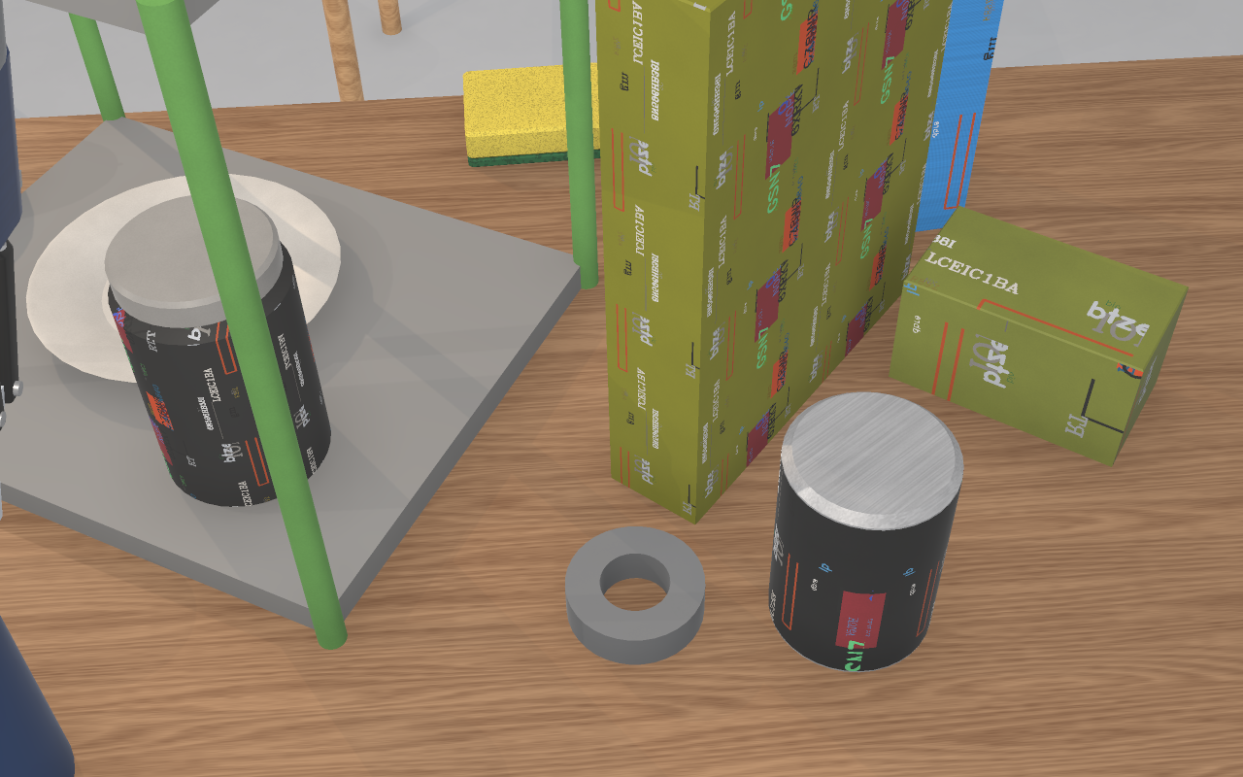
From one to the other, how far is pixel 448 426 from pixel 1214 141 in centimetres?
51.0

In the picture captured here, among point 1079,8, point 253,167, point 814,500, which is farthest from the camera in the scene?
point 1079,8

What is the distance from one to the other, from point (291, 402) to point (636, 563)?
17.4 centimetres

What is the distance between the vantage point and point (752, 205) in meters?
0.629

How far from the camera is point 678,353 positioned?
2.168 ft

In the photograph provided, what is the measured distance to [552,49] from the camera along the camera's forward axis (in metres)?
2.135

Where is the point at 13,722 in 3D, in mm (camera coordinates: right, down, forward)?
(-235, 129, 590)

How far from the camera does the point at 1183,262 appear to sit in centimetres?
86.0

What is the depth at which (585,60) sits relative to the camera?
2.445ft

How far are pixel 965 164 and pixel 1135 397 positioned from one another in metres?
0.188

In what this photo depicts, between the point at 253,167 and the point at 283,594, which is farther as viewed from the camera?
the point at 253,167

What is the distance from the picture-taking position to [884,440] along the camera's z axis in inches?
24.67

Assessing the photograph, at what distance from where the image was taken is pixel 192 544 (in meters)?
0.714

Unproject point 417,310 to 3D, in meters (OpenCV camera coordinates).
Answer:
(-0.110, -0.042, 0.820)

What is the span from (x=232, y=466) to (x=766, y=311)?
0.833ft

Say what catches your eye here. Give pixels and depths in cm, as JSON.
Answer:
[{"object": "jar", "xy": [201, 353], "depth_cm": 64.7}, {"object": "can", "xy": [861, 528], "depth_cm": 60.2}]

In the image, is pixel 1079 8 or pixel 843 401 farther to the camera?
pixel 1079 8

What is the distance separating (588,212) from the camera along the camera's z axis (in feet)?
2.670
